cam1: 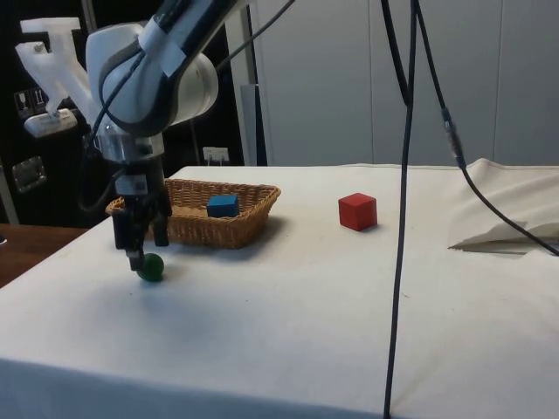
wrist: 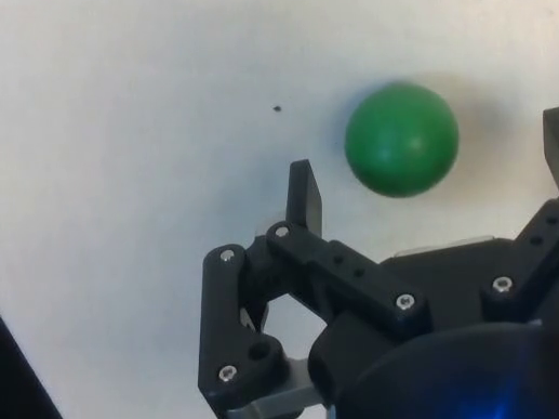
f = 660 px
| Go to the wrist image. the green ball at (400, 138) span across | 4.4 cm. |
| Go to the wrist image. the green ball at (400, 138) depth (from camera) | 23.6 cm. |
